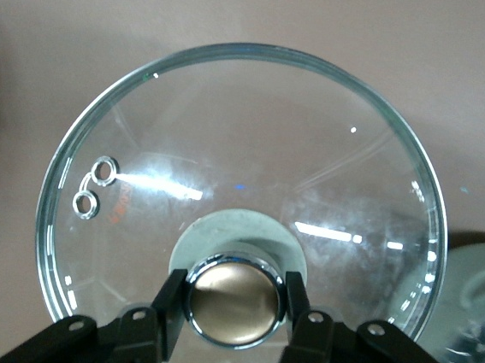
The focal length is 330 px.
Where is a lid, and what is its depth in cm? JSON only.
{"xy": [162, 192], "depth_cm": 20.3}
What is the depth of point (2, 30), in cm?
43.5
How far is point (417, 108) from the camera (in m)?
0.404
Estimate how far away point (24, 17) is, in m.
0.428
